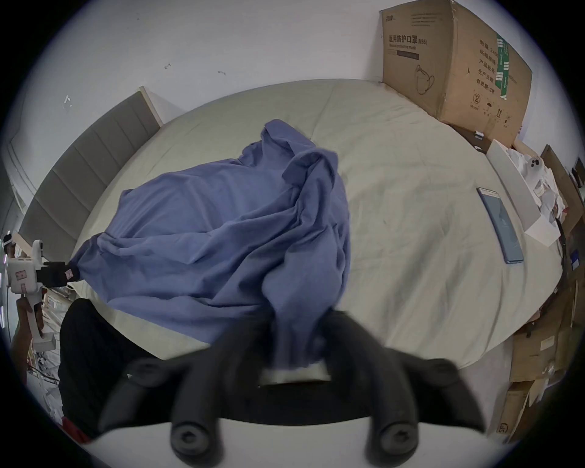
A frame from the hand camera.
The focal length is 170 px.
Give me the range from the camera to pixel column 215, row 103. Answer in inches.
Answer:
It's roughly 28.1 in from the lens.
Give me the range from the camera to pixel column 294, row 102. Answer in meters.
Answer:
Estimated at 0.458 m.
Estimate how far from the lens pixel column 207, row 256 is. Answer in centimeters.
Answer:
Depth: 18.6 cm.
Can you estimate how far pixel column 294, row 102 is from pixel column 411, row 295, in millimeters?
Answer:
I'd say 593 mm.
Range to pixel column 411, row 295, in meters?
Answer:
I'd estimate 0.145 m.
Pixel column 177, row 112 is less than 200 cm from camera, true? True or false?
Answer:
True
